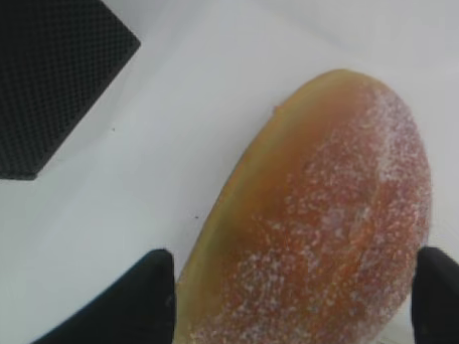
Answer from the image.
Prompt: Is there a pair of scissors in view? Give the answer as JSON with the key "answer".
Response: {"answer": "no"}

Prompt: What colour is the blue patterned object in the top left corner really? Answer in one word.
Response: Black

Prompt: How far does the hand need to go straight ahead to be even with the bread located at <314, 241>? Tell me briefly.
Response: 17 millimetres forward.

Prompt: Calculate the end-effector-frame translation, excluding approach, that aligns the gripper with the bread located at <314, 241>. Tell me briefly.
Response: The move is 6 millimetres right and 1 millimetre up.

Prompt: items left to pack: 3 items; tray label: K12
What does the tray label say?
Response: The tray label says K12.

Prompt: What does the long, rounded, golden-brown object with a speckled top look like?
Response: A bread roll

